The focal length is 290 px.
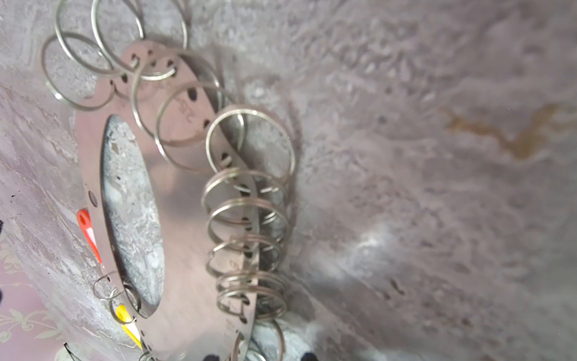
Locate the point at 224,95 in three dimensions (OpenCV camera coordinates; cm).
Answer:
(-1.7, -2.1, 7.8)

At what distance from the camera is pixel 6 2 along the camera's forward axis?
129 mm

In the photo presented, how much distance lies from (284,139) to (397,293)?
0.04m

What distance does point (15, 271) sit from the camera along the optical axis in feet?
1.53

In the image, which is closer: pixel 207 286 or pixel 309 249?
pixel 309 249

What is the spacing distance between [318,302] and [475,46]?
0.07 meters

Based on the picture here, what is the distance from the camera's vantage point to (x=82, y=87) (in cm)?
11.8

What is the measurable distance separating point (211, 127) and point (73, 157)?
121 mm

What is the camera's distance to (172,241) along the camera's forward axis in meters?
0.12

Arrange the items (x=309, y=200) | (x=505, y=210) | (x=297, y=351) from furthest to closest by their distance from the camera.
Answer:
(x=297, y=351), (x=309, y=200), (x=505, y=210)

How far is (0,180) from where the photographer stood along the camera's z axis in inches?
10.97

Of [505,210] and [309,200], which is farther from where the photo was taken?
[309,200]

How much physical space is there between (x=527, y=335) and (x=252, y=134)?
0.232ft

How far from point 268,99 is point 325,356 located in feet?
0.25

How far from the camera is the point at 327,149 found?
0.07 meters

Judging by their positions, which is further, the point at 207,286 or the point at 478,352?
the point at 207,286

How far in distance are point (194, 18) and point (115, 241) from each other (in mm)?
135

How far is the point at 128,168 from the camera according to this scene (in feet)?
0.40

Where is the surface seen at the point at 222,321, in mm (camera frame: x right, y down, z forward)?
(-26, 53, 112)

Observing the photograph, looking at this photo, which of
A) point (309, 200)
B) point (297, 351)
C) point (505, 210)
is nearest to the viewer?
point (505, 210)

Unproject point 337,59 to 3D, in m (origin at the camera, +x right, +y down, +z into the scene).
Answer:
(0.009, -0.022, 0.061)

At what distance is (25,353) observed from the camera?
0.46m

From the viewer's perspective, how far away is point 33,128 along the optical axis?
0.17 metres
